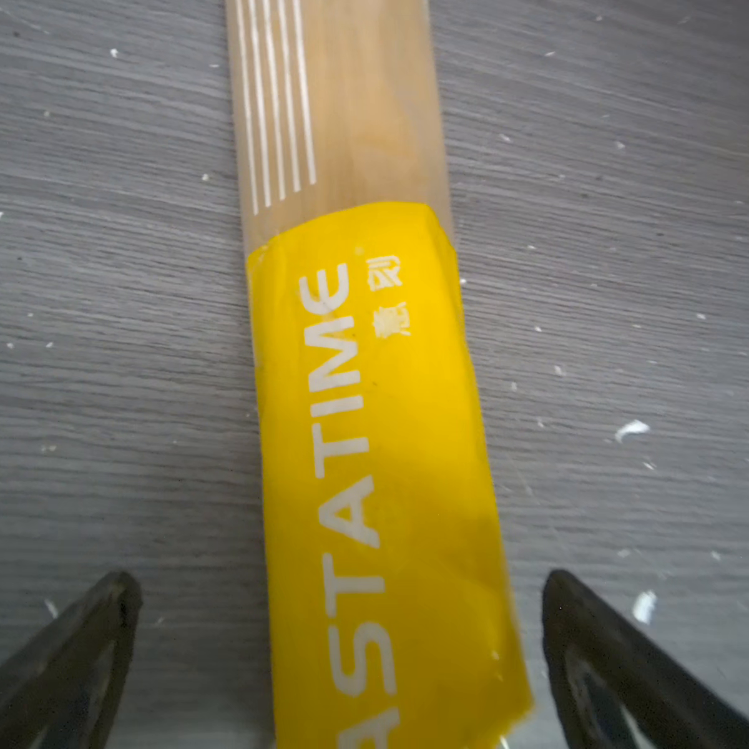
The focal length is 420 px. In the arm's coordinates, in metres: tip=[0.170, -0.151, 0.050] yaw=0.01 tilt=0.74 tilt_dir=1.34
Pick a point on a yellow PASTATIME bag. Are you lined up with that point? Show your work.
Yellow PASTATIME bag: at (399, 666)
Going straight down, the gripper lands at: (323, 591)
Offset right in the image ~ 0.016 m
Offset up in the image ~ -0.014 m
Image right, in the arm's axes = (cos(yaw), sin(yaw)) = (cos(0.01), sin(0.01)) = (1.000, 0.010)
Image up, in the arm's axes = (-sin(yaw), cos(yaw)) = (-0.010, 1.000)
Move = offset right * image right + offset up * image up = 0.016 * (1.000, 0.010) + (-0.014) * (-0.010, 1.000) = (0.016, -0.014) m
Goal = tip + move = (0.170, -0.151) + (0.016, -0.014) = (0.186, -0.165) m
Distance to move = sqrt(0.016**2 + (-0.014)**2) = 0.021 m
Lined up (within 0.02 m)? 0.021 >= 0.02, so no
